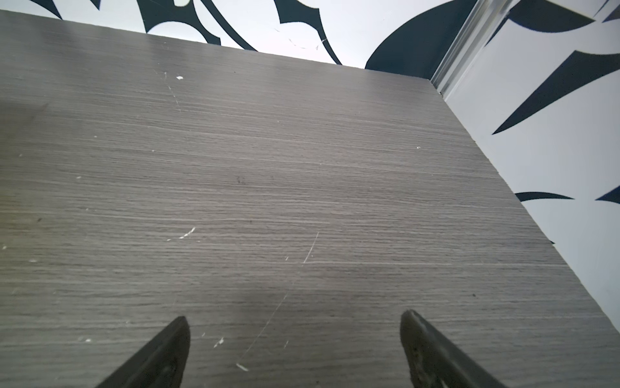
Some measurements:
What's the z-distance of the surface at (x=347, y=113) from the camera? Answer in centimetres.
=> 29.3 cm
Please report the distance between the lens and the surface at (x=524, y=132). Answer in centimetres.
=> 29.5 cm
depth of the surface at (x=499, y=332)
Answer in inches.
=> 6.1 in
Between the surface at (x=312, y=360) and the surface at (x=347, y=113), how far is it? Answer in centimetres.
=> 26.0 cm
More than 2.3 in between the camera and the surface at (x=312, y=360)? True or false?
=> true
